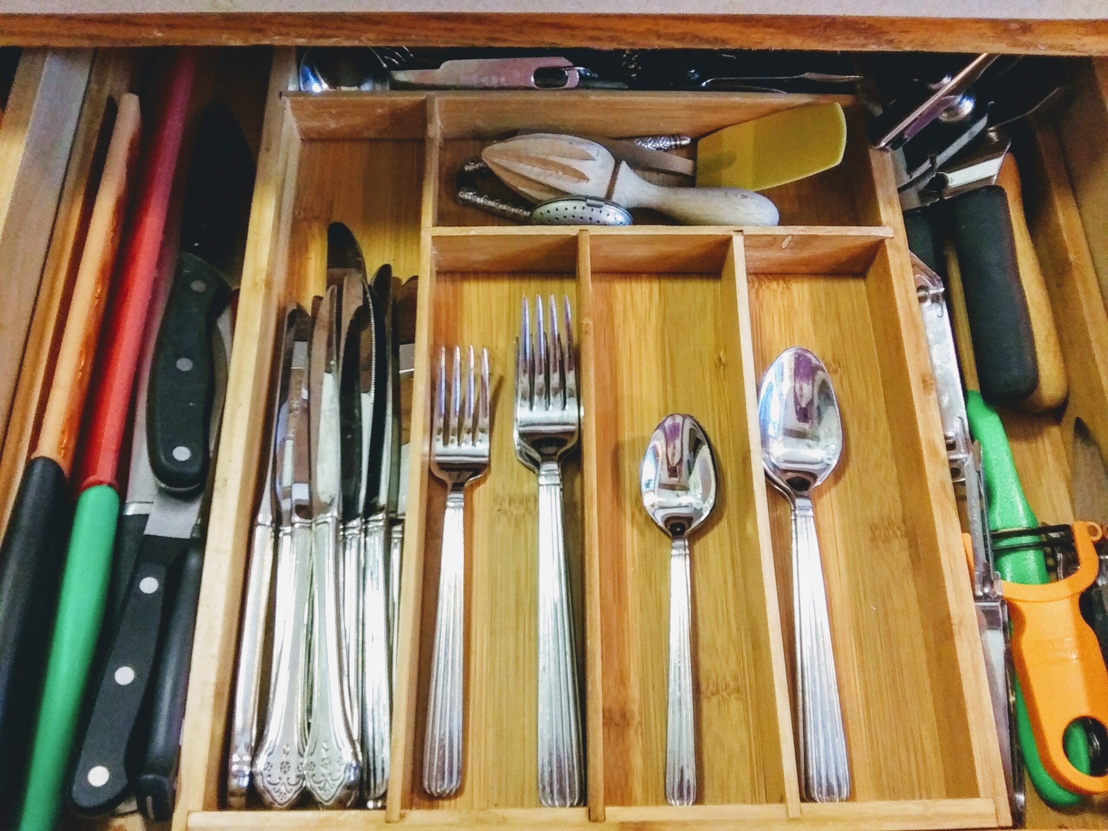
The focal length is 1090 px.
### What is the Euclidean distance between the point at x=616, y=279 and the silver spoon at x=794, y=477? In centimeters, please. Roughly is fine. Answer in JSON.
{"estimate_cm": 12}

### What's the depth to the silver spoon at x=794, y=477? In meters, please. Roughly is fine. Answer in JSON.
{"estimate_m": 0.46}

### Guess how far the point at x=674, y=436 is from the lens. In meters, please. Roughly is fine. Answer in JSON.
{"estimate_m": 0.47}

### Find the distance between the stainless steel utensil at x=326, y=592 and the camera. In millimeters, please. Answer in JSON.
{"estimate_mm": 422}

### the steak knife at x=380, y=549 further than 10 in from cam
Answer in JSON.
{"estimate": true}

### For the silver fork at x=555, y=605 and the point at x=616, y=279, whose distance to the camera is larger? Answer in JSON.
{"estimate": "point at x=616, y=279"}

